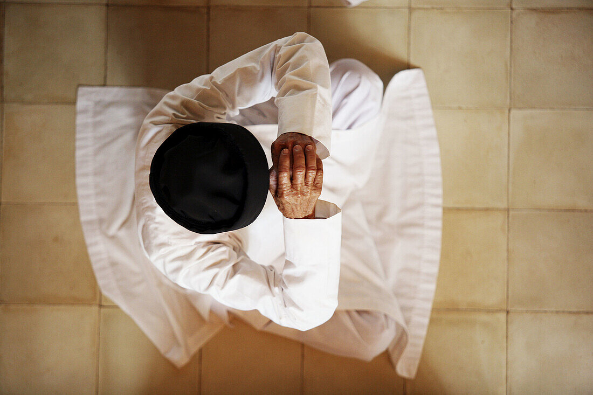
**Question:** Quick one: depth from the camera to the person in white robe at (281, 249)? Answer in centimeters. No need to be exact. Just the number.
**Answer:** 99

